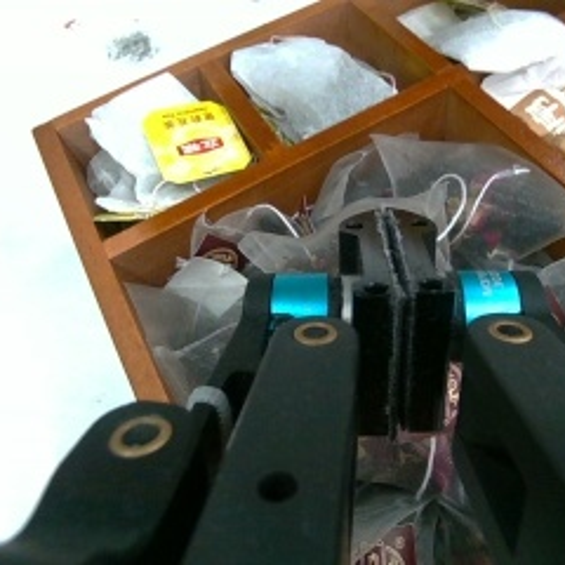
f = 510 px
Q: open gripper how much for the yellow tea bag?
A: The yellow tea bag is approximately 1.1 inches in width.
